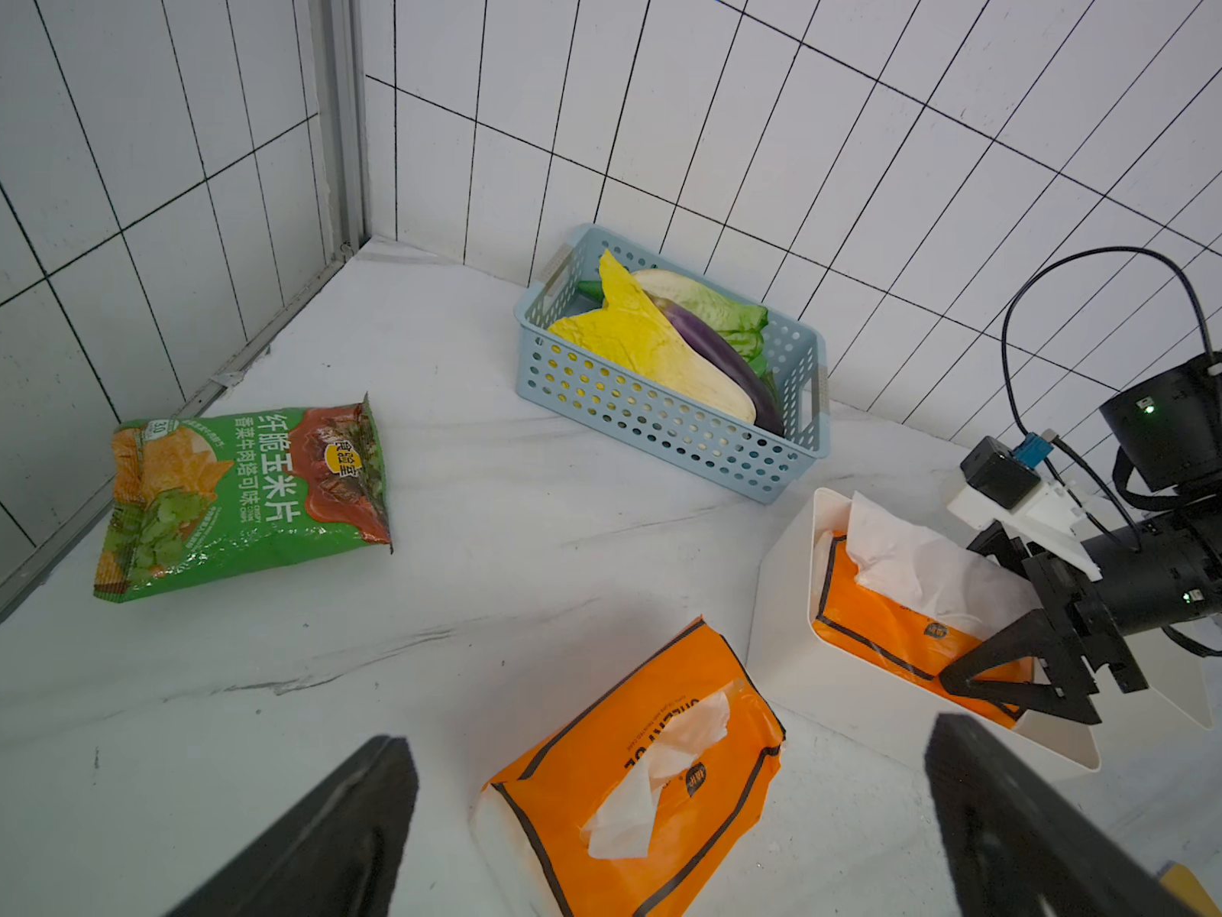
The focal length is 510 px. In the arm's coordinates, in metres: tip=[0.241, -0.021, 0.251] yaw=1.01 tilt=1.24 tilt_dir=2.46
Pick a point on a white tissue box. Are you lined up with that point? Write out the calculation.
White tissue box: pixel (806, 673)
Where the gripper would land if it went straight down: (475, 893)
Gap right in the image ≈ 0.182 m
Gap up in the image ≈ 0.107 m
Image right, in the arm's axes = (cos(yaw), sin(yaw)) = (cos(1.01), sin(1.01)) = (0.532, 0.847)
Image up, in the arm's axes = (-sin(yaw), cos(yaw)) = (-0.847, 0.532)
Move = gap right × image right + gap up × image up = 0.182 × (0.532, 0.847) + 0.107 × (-0.847, 0.532) = (0.006, 0.211) m
New position = tip + move = (0.241, -0.021) + (0.006, 0.211) = (0.247, 0.190) m
Distance to move = √(0.006² + 0.211²) = 0.211 m
Lined up (within 0.02 m)? 0.211 ≥ 0.02, so no
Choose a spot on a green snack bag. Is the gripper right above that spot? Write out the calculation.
Green snack bag: pixel (241, 491)
Where the gripper would land if it went straight down: (475, 893)
Gap right in the image ≈ -0.175 m
Gap up in the image ≈ 0.166 m
Image right, in the arm's axes = (cos(yaw), sin(yaw)) = (cos(1.01), sin(1.01)) = (0.532, 0.847)
Image up, in the arm's axes = (-sin(yaw), cos(yaw)) = (-0.847, 0.532)
Move = gap right × image right + gap up × image up = -0.175 × (0.532, 0.847) + 0.166 × (-0.847, 0.532) = (-0.234, -0.060) m
New position = tip + move = (0.241, -0.021) + (-0.234, -0.060) = (0.007, -0.081) m
Distance to move = √((-0.234)² + (-0.060)²) = 0.242 m
Lined up (within 0.02 m)? 0.242 ≥ 0.02, so no
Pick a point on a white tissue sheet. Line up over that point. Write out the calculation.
White tissue sheet: pixel (929, 575)
Where the gripper would land if it went straight down: (475, 893)
Gap right in the image ≈ 0.248 m
Gap up in the image ≈ 0.154 m
Image right, in the arm's axes = (cos(yaw), sin(yaw)) = (cos(1.01), sin(1.01)) = (0.532, 0.847)
Image up, in the arm's axes = (-sin(yaw), cos(yaw)) = (-0.847, 0.532)
Move = gap right × image right + gap up × image up = 0.248 × (0.532, 0.847) + 0.154 × (-0.847, 0.532) = (0.001, 0.292) m
New position = tip + move = (0.241, -0.021) + (0.001, 0.292) = (0.242, 0.271) m
Distance to move = √(0.001² + 0.292²) = 0.292 m
Lined up to begin with (within 0.02 m)? 0.292 ≥ 0.02, so no
